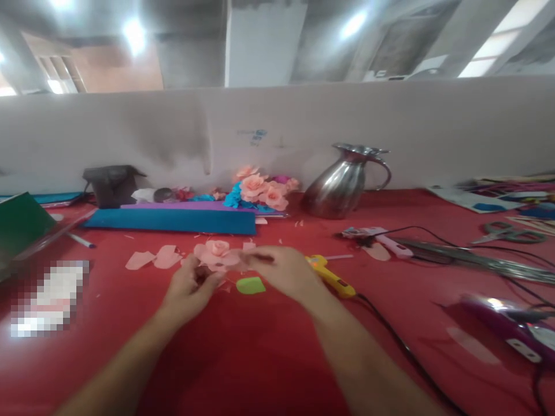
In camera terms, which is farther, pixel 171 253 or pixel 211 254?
pixel 171 253

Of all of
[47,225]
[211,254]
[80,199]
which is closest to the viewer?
[211,254]

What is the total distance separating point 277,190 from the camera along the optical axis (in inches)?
19.97

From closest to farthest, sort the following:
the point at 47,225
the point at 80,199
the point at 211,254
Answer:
the point at 211,254 → the point at 47,225 → the point at 80,199

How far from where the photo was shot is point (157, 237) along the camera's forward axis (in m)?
0.403

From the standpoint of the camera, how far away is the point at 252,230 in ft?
1.645

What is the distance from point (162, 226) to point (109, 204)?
0.778ft

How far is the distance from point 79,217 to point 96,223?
0.109m

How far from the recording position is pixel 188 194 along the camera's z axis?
1.887 ft

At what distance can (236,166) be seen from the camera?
1.908ft

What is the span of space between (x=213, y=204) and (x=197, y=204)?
0.053 meters

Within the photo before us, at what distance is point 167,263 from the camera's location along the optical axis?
1.138ft

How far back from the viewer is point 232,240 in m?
0.451

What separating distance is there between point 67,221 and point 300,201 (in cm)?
74.0

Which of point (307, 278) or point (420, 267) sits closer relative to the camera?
point (307, 278)

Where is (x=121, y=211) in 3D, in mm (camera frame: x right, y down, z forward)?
(-448, 16, 423)

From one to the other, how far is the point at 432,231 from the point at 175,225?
688 millimetres

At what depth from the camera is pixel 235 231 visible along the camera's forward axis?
488mm

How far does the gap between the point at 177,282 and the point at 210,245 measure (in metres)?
0.080

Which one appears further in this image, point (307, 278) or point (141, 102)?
point (141, 102)

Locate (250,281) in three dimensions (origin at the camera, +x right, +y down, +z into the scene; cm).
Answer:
(-5.0, 18.6, 35.4)

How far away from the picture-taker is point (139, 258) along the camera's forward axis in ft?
1.093

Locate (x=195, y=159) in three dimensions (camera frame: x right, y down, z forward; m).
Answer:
(-0.244, -0.203, 0.521)
